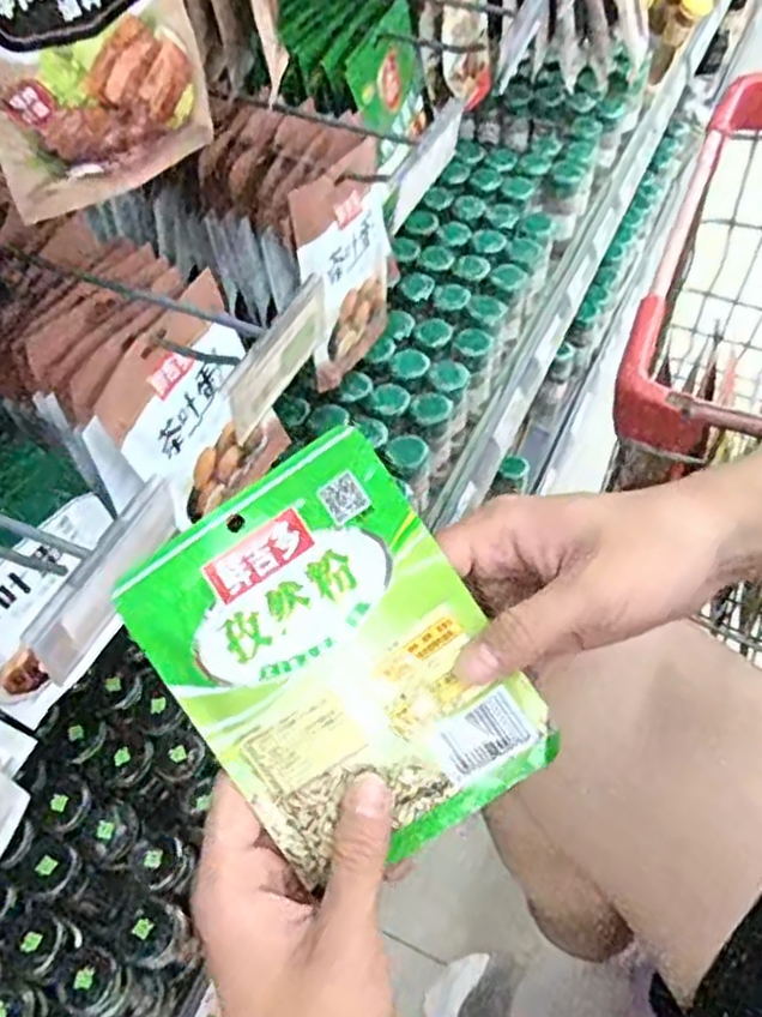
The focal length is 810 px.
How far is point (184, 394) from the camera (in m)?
0.560
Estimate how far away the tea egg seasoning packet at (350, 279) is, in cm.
66.5
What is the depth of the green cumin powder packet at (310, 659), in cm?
32.8
